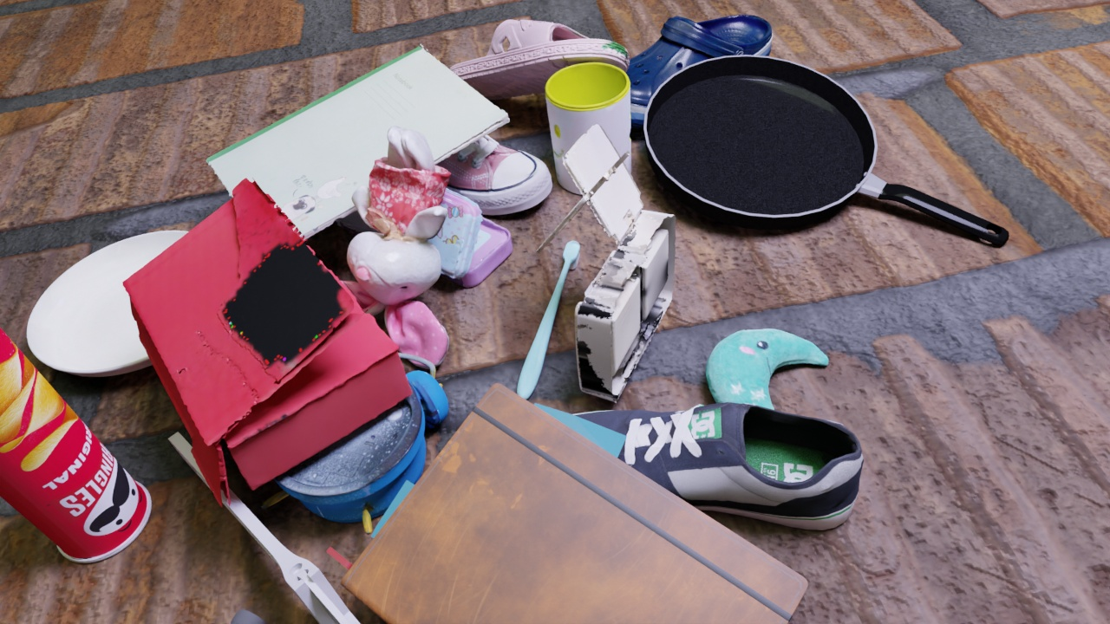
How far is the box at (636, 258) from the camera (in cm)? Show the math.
Opposite edges: (599, 127), (599, 398)
Actual size parallel to the image plane ~ 20.9 cm
Size in pixels = 398 - 127 = 271 px
Focal length ~ 800 px
Depth = focal length * actual size / size in pixels = 800 * 20.9 / 271 = 61.7 cm
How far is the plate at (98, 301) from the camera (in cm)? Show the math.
Opposite edges: (32, 353), (187, 232)
Actual size parallel to the image plane ~ 18.3 cm
Size in pixels = sqrt((187 - 32)**2 + (353 - 232)**2) = 197 px
Depth = focal length * actual size / size in pixels = 800 * 18.3 / 197 = 74.3 cm
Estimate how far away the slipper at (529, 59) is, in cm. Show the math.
Opposite edges: (452, 70), (619, 44)
Actual size parallel to the image plane ~ 18.5 cm
Size in pixels = sqrt((619 - 452)**2 + (70 - 44)**2) = 169 px
Depth = focal length * actual size / size in pixels = 800 * 18.5 / 169 = 87.6 cm
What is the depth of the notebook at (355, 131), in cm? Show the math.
Opposite edges: (231, 192), (453, 71)
Actual size parallel to the image plane ~ 24.4 cm
Size in pixels = sqrt((453 - 231)**2 + (192 - 71)**2) = 253 px
Depth = focal length * actual size / size in pixels = 800 * 24.4 / 253 = 77.2 cm
